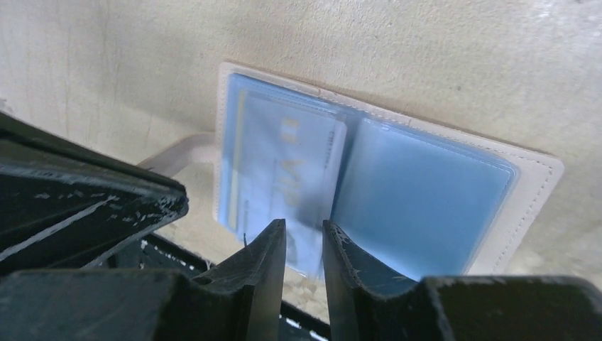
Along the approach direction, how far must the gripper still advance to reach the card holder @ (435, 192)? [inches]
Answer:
0.3 inches.
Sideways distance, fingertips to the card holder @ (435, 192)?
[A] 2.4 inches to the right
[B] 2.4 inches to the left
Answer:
[A]
